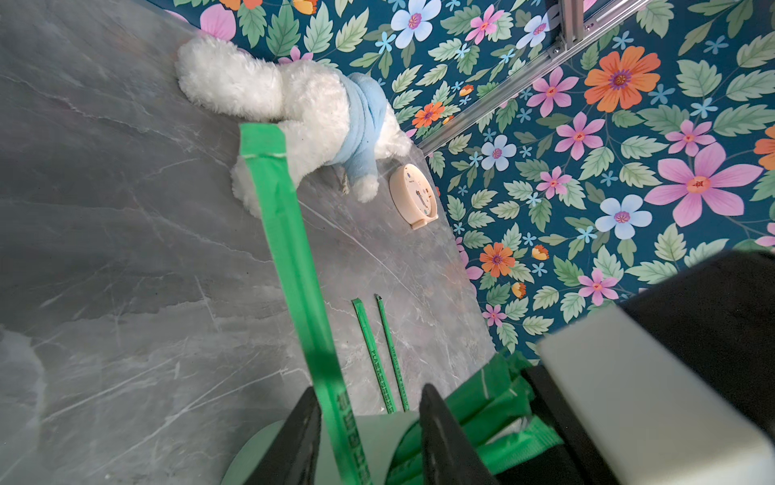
gap between jaw tips and the plush toy at [332, 112]? Give it in centimeters.

29.4 centimetres.

